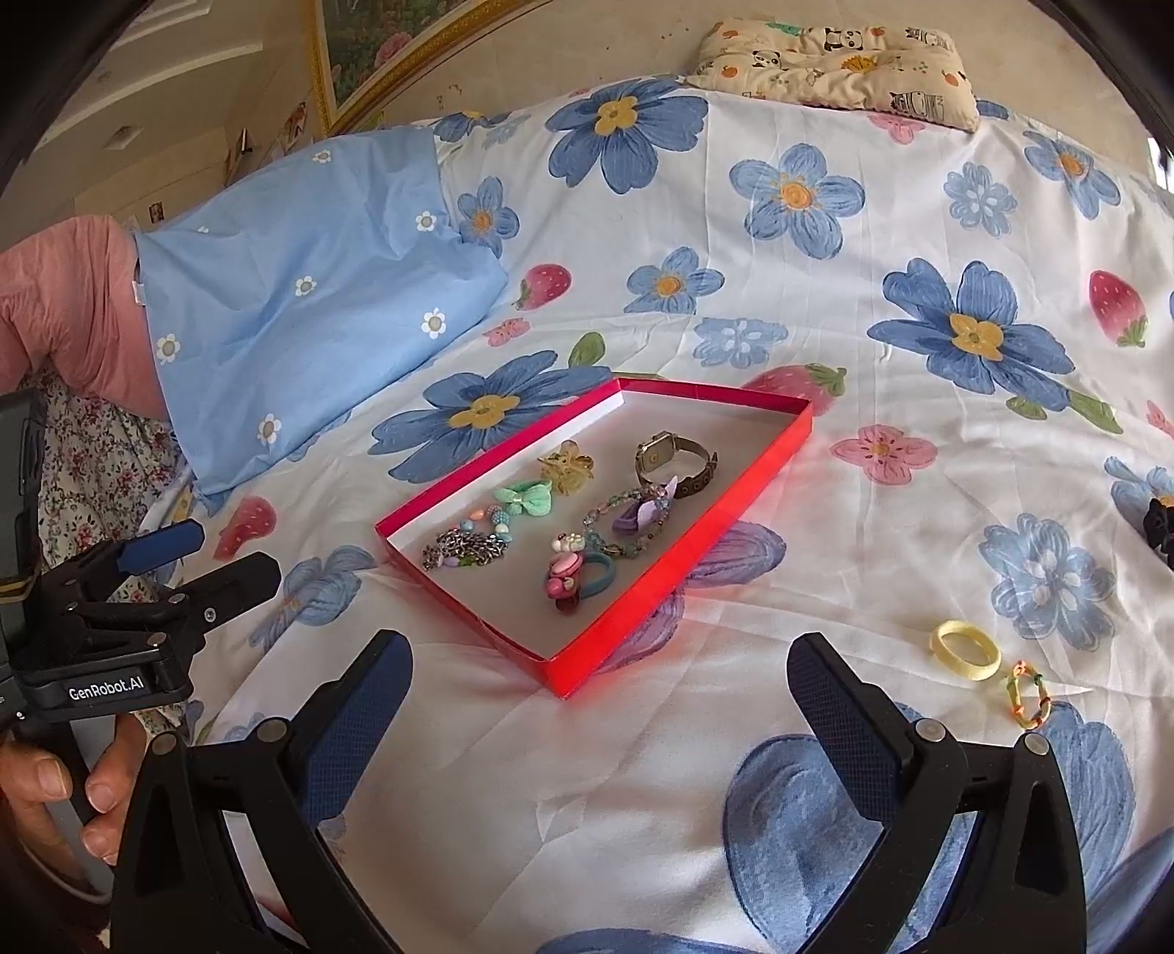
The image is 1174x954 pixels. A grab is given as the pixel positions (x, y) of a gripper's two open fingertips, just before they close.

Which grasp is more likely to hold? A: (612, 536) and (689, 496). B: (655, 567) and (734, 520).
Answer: A

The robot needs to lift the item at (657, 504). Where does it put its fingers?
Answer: [[605, 512], [689, 518]]

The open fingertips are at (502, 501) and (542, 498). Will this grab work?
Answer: No

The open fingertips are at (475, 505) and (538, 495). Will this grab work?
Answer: No

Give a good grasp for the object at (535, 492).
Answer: [[494, 519], [517, 484]]

